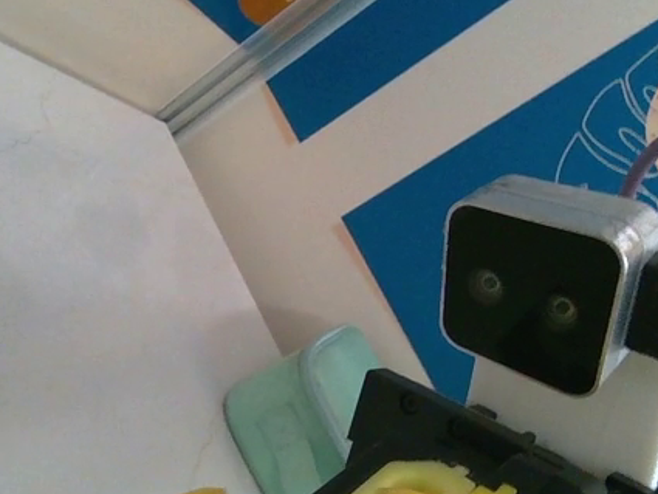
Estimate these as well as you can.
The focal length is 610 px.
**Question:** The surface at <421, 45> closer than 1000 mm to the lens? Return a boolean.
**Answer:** True

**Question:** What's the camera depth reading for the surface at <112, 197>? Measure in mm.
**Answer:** 554 mm.

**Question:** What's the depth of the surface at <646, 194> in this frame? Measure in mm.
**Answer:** 658 mm.

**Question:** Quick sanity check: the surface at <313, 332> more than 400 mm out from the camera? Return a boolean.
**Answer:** True

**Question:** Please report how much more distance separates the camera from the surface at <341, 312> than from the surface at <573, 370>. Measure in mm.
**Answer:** 601 mm.

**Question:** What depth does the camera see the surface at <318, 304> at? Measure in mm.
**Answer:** 754 mm.

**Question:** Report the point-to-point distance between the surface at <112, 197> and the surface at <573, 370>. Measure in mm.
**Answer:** 490 mm.

